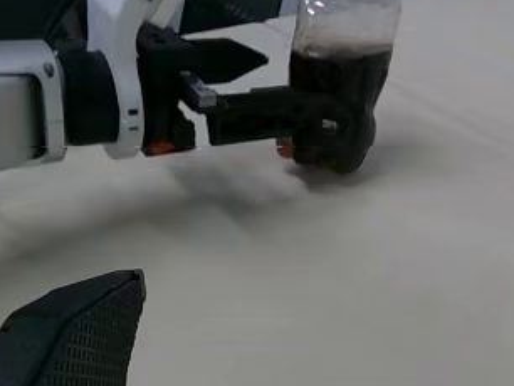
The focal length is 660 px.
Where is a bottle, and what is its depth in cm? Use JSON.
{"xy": [351, 7], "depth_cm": 36.5}
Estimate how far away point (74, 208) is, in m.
0.398
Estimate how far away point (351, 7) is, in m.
0.365
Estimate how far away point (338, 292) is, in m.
0.321
